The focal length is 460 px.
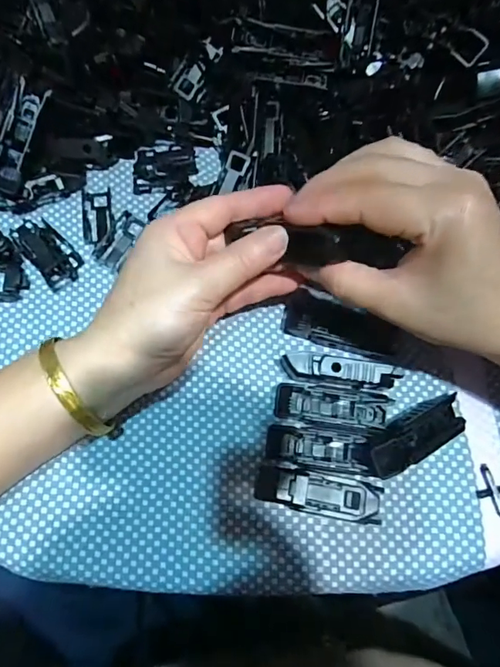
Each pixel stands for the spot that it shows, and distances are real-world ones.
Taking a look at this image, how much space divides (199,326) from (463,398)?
0.539 ft

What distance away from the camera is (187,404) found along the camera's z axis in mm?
268

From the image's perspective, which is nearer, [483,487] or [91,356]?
[91,356]

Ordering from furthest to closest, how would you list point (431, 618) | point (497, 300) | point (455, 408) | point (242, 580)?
point (431, 618) → point (455, 408) → point (242, 580) → point (497, 300)

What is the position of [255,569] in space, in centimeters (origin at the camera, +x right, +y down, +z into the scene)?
(0.3, 12.4, 24.0)

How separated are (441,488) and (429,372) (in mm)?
66

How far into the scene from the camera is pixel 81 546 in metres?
0.244

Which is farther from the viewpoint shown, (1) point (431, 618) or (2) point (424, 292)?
(1) point (431, 618)

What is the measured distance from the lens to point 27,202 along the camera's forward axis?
298 millimetres

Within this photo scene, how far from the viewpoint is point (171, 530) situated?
24.6 cm

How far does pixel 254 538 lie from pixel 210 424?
0.065 meters

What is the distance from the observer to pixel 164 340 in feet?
0.692

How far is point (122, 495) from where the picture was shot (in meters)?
0.252

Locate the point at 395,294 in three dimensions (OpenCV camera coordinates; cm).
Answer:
(6.6, -1.8, 20.8)

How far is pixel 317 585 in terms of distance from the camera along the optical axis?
23.8cm

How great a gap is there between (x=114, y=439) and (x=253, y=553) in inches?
3.90

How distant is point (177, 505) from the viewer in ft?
0.820

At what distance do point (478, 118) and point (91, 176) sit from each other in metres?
0.260

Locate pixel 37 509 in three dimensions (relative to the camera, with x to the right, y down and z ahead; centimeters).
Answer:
(-11.7, 9.7, 25.0)

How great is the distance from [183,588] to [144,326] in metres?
0.141

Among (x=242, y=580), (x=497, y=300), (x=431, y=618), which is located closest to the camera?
(x=497, y=300)

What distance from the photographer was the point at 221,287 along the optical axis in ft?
0.721

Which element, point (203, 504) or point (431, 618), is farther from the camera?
point (431, 618)
